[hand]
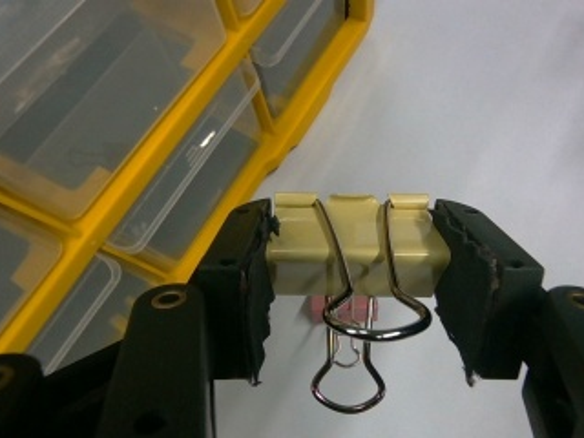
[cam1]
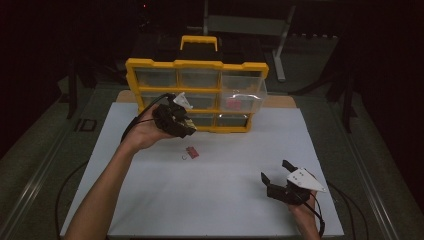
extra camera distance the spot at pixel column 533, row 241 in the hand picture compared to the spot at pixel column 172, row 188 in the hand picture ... 5.9 cm
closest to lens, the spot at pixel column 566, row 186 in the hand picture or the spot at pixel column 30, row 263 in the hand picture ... The spot at pixel column 30, row 263 in the hand picture
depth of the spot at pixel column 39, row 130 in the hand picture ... 13.8 cm
